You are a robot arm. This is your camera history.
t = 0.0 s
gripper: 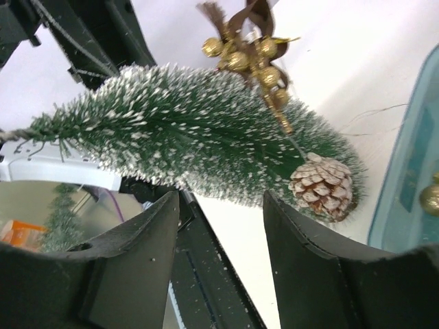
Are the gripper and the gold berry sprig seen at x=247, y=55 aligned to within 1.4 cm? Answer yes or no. no
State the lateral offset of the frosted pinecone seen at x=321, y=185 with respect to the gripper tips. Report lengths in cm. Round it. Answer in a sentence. The TCP must translate sideways to align with the frosted pinecone seen at x=321, y=185, by 9 cm right.
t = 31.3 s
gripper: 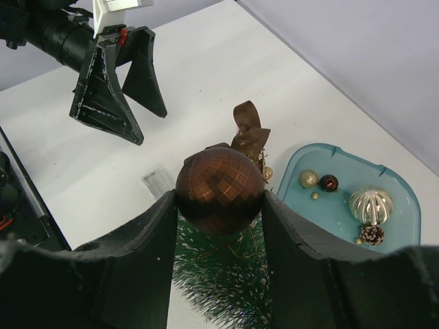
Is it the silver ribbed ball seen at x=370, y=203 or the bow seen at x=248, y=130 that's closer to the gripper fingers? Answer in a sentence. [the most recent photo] Between the bow seen at x=248, y=130 and the silver ribbed ball seen at x=370, y=203, the end-of-arm tool is nearest to the bow.
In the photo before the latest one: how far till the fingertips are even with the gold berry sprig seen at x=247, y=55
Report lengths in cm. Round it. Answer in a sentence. Moving straight along its axis, the tool tip reaches the level of the gold berry sprig seen at x=247, y=55 after 10 cm.
